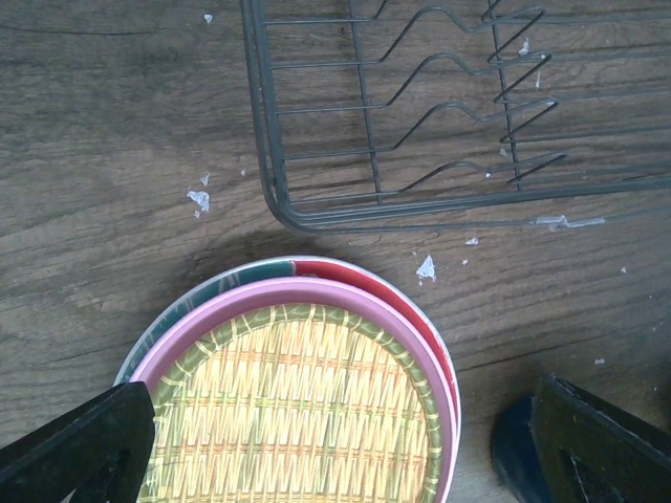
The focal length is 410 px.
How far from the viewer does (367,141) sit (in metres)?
0.29

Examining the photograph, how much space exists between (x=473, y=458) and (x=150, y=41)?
1.197 ft

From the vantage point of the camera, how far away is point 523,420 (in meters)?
0.29

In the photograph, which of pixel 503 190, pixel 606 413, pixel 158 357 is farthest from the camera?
pixel 503 190

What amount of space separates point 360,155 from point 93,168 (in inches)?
6.76

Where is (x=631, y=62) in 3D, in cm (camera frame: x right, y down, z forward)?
(25.1, -16.5, 34.8)

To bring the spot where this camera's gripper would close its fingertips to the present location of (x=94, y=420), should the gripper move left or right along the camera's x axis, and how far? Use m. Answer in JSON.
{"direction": "left", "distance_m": 0.045}

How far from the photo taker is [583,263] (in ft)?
1.08

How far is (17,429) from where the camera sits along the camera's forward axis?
0.24 metres

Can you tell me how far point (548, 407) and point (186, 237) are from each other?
0.756 feet

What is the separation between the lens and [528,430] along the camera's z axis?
0.28m

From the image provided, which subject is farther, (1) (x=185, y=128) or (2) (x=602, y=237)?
(2) (x=602, y=237)

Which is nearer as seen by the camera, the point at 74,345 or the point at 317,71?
the point at 74,345

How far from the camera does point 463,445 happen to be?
29.9cm

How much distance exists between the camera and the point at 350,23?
0.957 feet

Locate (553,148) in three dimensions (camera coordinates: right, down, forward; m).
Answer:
(0.171, -0.086, 0.327)

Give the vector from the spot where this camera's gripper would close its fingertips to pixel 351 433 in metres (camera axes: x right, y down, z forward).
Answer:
(0.007, 0.075, 0.157)

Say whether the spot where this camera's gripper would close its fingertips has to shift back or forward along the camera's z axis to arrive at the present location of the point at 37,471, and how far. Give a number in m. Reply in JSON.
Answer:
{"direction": "back", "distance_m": 0.035}

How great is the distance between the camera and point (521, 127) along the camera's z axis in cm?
31.8

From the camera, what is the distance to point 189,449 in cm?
22.6

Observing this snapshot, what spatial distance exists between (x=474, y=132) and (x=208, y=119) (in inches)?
7.64

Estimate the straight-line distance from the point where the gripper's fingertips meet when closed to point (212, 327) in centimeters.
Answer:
14.9

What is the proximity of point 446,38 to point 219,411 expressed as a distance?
304 millimetres

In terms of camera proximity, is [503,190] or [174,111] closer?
[174,111]

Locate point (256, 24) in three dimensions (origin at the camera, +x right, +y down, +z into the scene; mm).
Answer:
(-57, -157, 277)

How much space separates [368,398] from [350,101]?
0.20 meters

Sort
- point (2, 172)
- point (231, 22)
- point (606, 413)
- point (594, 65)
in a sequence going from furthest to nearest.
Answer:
point (594, 65) → point (231, 22) → point (2, 172) → point (606, 413)
